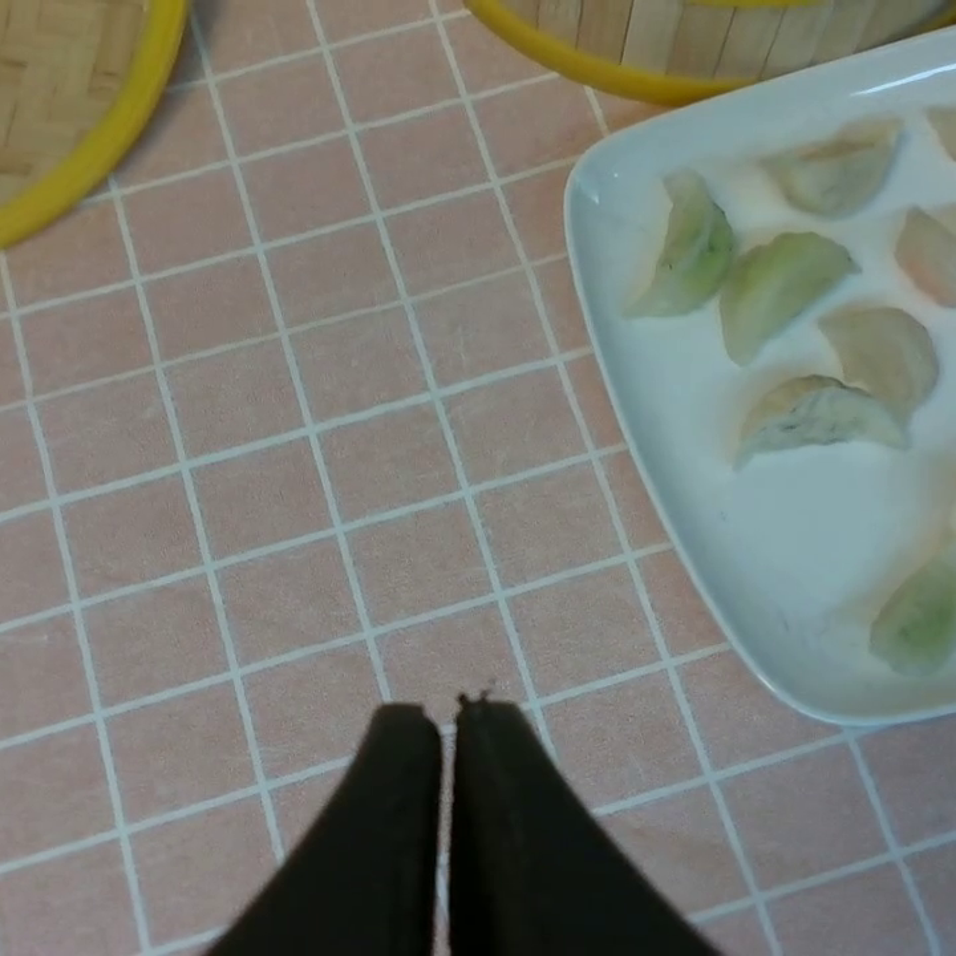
**Question:** Quick check: the dumpling at (794, 267) wider than 5.3 centimetres?
**Answer:** No

**Question:** Length of the dumpling at (794, 267)? Use centimeters.
**Answer:** The physical length of the dumpling at (794, 267) comes to roughly 4.8 centimetres.

